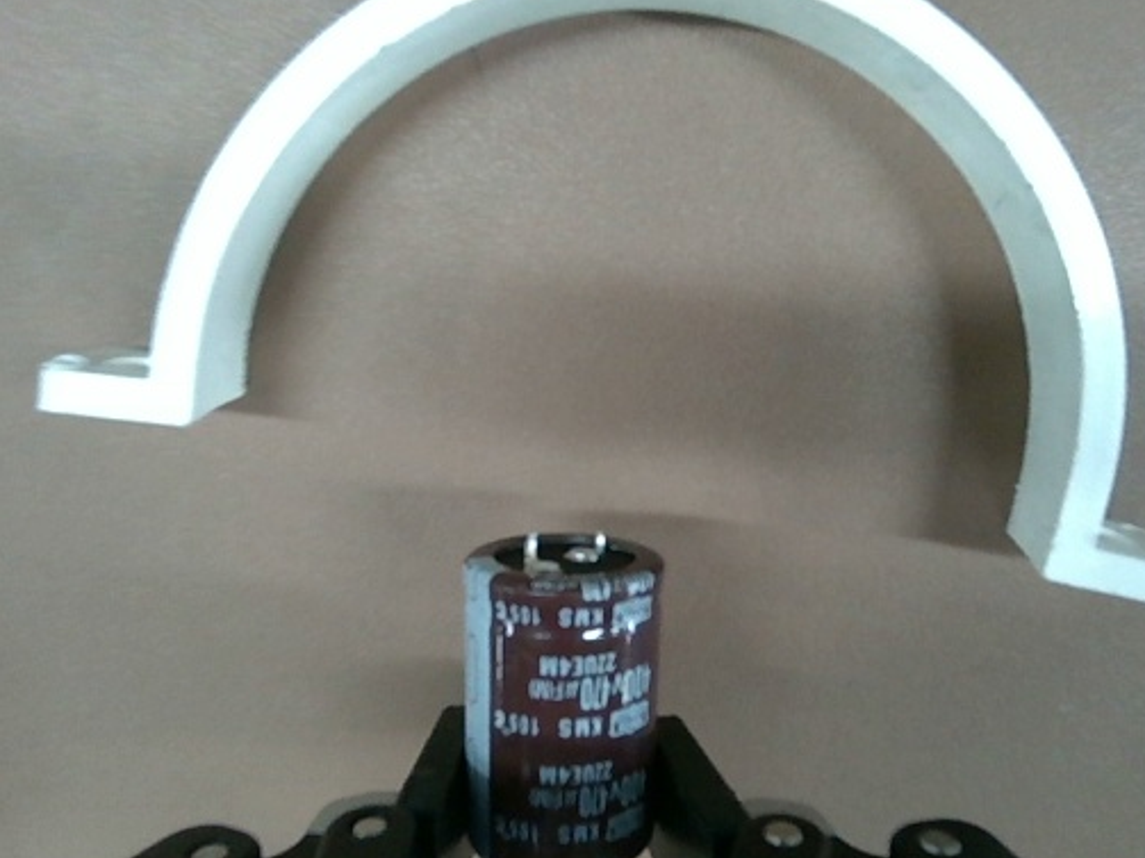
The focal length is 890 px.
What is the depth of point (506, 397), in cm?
16.9
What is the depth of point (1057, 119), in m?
0.157
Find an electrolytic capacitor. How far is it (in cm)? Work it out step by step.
Pixel: (563, 697)
Edge pixels: (465, 706), (657, 708)
Span in pixels = sqrt((657 - 465)**2 + (708 - 706)**2) = 192 px
True span ~ 2.8 cm
Depth = focal length * true span / span in pixels = 890 * 2.8 / 192 = 13.0 cm
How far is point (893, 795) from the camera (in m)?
0.191
